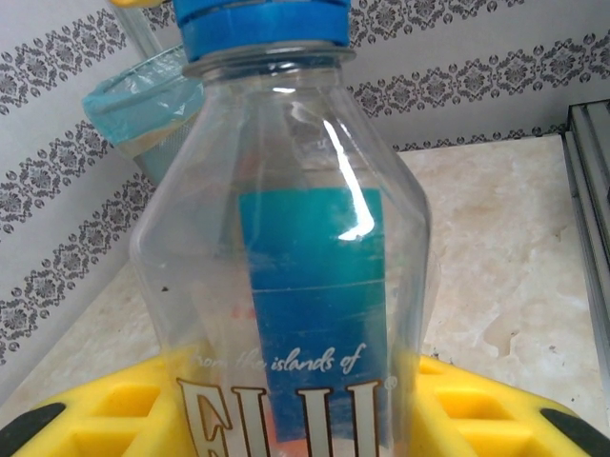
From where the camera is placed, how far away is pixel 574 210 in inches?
17.10

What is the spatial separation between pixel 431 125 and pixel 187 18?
0.695m

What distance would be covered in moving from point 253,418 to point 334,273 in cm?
2.7

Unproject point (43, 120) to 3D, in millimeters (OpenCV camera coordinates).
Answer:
(-417, -182, 606)

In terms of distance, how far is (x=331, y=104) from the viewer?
0.068m

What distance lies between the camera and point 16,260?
568 millimetres

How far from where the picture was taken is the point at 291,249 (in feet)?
0.185

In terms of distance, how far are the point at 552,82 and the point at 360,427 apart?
68.7 centimetres

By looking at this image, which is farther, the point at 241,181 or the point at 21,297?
the point at 21,297

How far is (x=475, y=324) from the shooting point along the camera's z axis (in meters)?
0.375

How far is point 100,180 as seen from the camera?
2.263 feet

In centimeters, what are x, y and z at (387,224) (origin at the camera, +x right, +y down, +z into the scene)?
(1.4, -0.1, 6.1)

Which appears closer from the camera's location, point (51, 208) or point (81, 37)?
point (51, 208)

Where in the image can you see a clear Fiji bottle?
(286, 238)

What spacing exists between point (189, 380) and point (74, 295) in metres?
0.689

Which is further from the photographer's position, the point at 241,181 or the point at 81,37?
the point at 81,37

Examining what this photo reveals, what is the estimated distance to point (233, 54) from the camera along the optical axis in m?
0.064

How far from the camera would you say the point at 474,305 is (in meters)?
0.391
